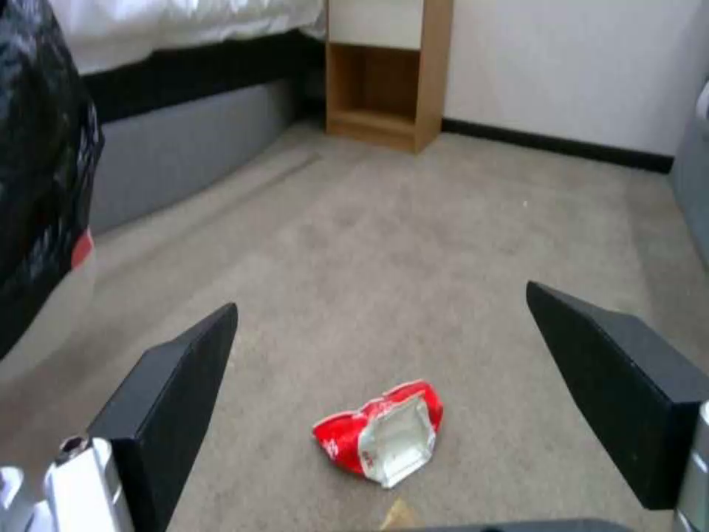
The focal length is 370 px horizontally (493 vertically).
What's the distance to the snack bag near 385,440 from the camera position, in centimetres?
Roughly 44.3cm.
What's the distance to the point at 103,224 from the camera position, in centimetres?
Roughly 86.4cm.
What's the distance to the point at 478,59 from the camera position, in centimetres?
Roughly 147.7cm.
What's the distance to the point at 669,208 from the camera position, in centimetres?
Roughly 107.3cm.
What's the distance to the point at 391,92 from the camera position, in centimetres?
Roughly 161.8cm.
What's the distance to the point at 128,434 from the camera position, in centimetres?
Roughly 7.3cm.
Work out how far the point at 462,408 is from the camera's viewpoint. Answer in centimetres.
Roughly 52.6cm.
